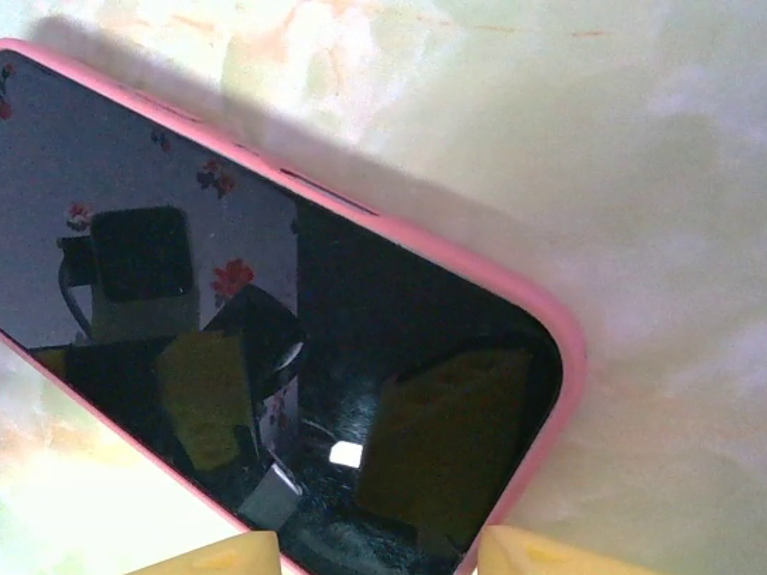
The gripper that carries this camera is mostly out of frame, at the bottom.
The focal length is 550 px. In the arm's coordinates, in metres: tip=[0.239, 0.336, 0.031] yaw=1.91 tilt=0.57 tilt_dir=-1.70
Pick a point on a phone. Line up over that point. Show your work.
Phone: at (341, 375)
Spot straight below the gripper: (405, 530)
Error right in the image: about -0.011 m
Error up in the image: about 0.028 m
Image right, in the arm's axes = (cos(yaw), sin(yaw)) = (cos(1.91), sin(1.91)) = (-0.333, 0.943)
Image up, in the arm's axes = (-sin(yaw), cos(yaw)) = (-0.943, -0.333)
Move = error right * image right + error up * image up = -0.011 * (-0.333, 0.943) + 0.028 * (-0.943, -0.333) = (-0.023, -0.020) m
Target = tip + move = (0.239, 0.336) + (-0.023, -0.020) = (0.216, 0.316) m
Distance to move = sqrt((-0.023)^2 + (-0.020)^2) = 0.030 m
Already lined up (within 0.02 m)? 0.030 >= 0.02, so no
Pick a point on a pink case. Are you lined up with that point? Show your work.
Pink case: at (462, 262)
Spot straight below the gripper: (405, 530)
Error right in the image: about 0.011 m
Error up in the image: about 0.048 m
Image right, in the arm's axes = (cos(yaw), sin(yaw)) = (cos(1.91), sin(1.91)) = (-0.333, 0.943)
Image up, in the arm's axes = (-sin(yaw), cos(yaw)) = (-0.943, -0.333)
Move = error right * image right + error up * image up = 0.011 * (-0.333, 0.943) + 0.048 * (-0.943, -0.333) = (-0.049, -0.006) m
Target = tip + move = (0.239, 0.336) + (-0.049, -0.006) = (0.190, 0.330) m
Distance to move = sqrt((-0.049)^2 + (-0.006)^2) = 0.049 m
Lined up (within 0.02 m)? 0.049 >= 0.02, so no
